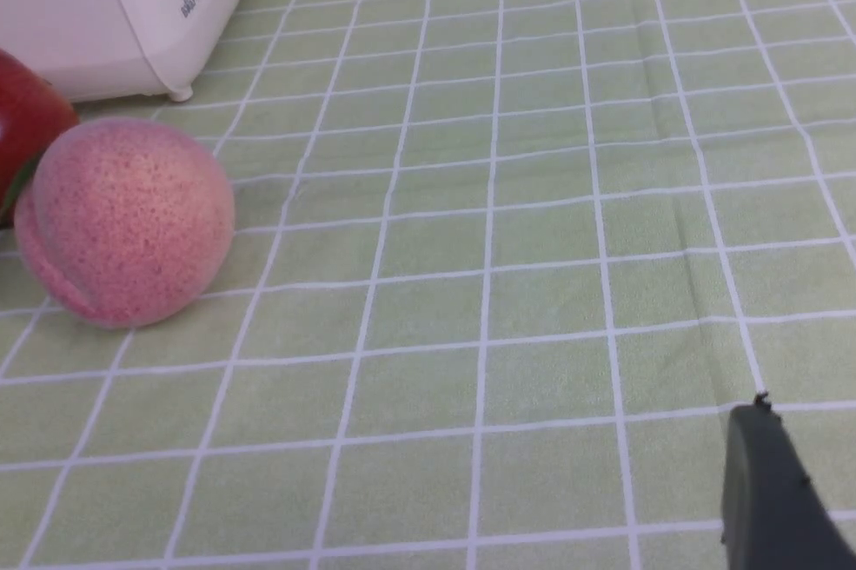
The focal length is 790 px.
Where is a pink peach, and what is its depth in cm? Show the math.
Location: (125, 206)
Opposite edges: (70, 310), (182, 132)
Size in the image = sqrt((182 - 70)**2 + (310 - 132)**2) = 210 px
True size ~ 7.8 cm
Depth = focal length * true size / size in the image = 790 * 7.8 / 210 = 29.3 cm
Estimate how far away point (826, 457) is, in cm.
24.2
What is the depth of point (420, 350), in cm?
29.4
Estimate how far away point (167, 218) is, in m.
0.288
